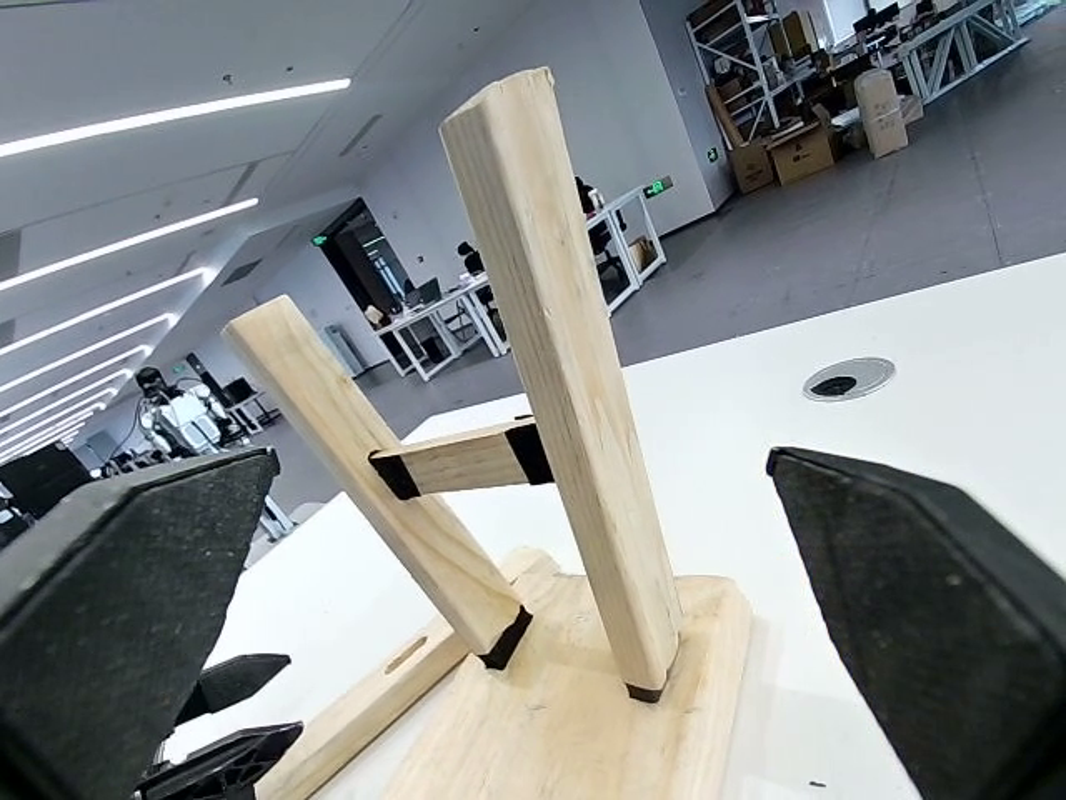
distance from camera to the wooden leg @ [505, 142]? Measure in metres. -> That's 0.127 metres.
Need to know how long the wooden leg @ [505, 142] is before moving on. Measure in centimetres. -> Best guess, 21.6 centimetres.
